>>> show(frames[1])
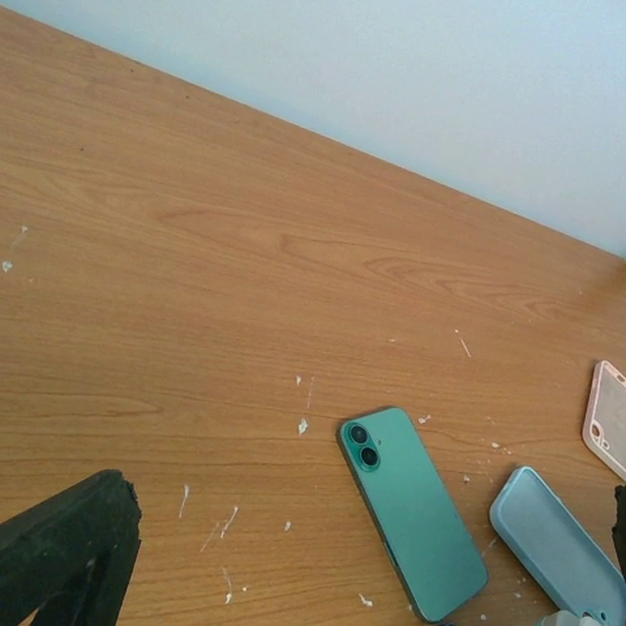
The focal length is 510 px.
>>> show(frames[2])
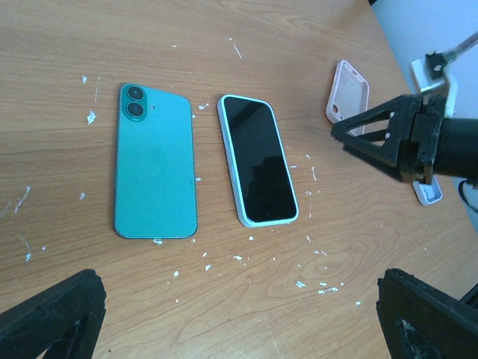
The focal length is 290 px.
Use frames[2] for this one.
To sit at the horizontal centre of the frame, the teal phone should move right.
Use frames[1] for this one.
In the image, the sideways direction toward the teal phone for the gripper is right.
